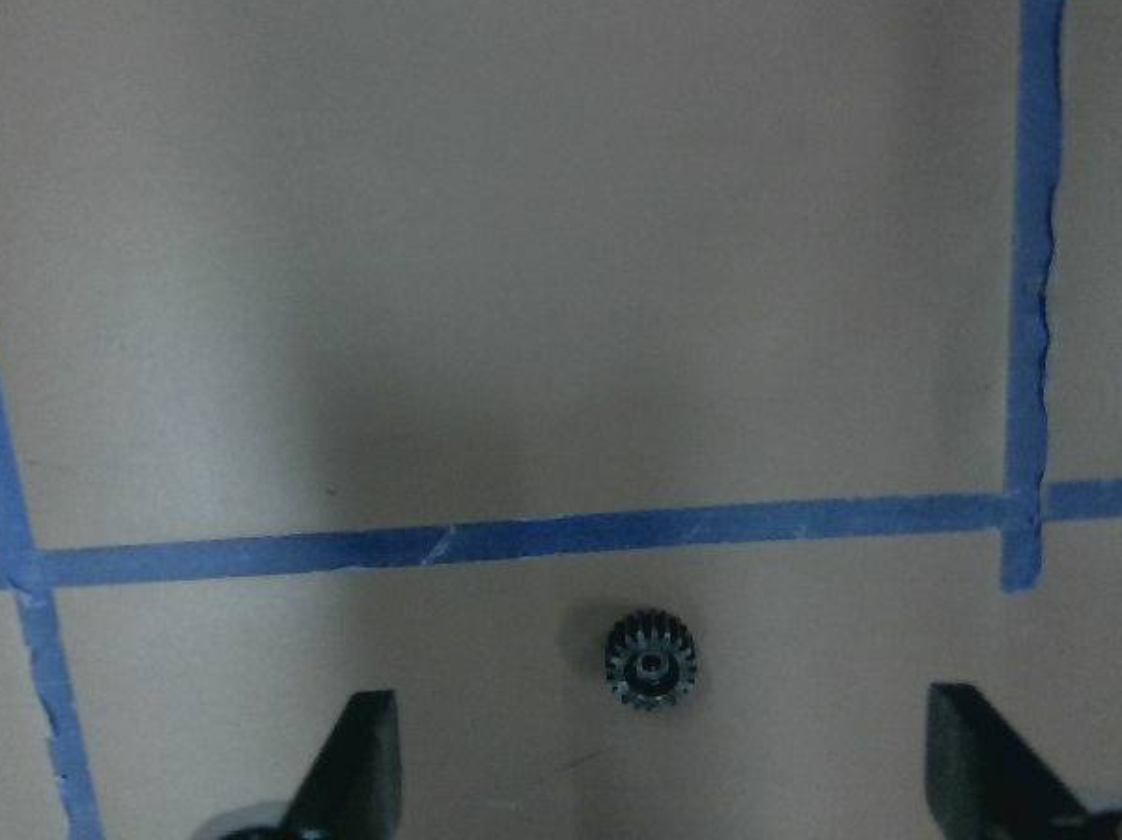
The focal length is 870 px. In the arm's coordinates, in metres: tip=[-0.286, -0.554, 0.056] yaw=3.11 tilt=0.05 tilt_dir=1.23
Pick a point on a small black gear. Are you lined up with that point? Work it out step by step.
Small black gear: at (648, 648)
Spot straight below the gripper: (645, 596)
Offset right in the image ≈ 0.000 m
Offset up in the image ≈ -0.012 m
Image right, in the arm's axes = (cos(yaw), sin(yaw)) = (cos(3.11), sin(3.11)) = (-1.000, 0.032)
Image up, in the arm's axes = (-sin(yaw), cos(yaw)) = (-0.032, -1.000)
Move = offset right * image right + offset up * image up = 0.000 * (-1.000, 0.032) + (-0.012) * (-0.032, -1.000) = (0.000, 0.012) m
New position = tip + move = (-0.286, -0.554) + (0.000, 0.012) = (-0.286, -0.542) m
Distance to move = sqrt(0.000^2 + 0.012^2) = 0.012 m
Lined up (within 0.02 m)? 0.012 < 0.02, so yes
